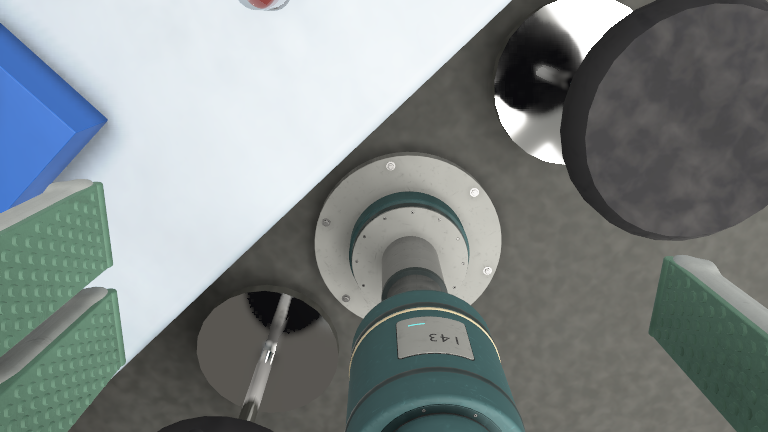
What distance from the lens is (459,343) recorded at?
3.123ft

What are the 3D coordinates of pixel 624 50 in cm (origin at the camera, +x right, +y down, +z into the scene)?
(37.2, -25.6, 88.5)

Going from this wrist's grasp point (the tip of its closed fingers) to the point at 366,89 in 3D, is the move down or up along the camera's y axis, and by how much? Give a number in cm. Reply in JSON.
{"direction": "up", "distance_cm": 19.0}

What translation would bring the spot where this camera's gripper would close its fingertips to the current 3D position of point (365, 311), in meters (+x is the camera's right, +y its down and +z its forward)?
(-0.058, 0.276, 1.606)

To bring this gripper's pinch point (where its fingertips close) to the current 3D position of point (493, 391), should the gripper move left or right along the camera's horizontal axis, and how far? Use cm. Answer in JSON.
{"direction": "right", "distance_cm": 16.5}

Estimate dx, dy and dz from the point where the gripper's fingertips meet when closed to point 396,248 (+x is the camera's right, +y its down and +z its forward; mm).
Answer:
(33, 65, 1346)

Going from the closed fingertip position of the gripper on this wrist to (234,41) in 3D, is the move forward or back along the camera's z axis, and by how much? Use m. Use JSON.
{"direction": "forward", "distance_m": 0.567}

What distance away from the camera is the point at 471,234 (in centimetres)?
169.8

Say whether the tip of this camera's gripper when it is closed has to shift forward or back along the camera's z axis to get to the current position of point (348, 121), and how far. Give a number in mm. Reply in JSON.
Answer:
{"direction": "forward", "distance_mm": 603}

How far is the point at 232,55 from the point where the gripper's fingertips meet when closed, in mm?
648

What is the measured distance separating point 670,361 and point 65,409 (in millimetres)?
2086

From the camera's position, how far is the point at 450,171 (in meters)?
1.633

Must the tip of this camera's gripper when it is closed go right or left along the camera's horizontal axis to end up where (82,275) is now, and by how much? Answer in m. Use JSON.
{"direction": "left", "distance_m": 0.082}

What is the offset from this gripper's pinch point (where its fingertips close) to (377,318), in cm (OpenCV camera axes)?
(-1.3, 17.2, 90.4)

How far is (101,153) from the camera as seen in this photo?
0.789m

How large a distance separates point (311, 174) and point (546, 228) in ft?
3.672

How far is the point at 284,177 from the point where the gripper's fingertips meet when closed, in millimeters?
648

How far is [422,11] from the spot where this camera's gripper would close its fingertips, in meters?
0.626

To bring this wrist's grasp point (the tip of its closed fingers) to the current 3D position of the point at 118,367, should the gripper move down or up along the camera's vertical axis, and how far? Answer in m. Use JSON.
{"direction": "down", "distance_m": 0.026}

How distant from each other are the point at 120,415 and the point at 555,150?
1668 mm
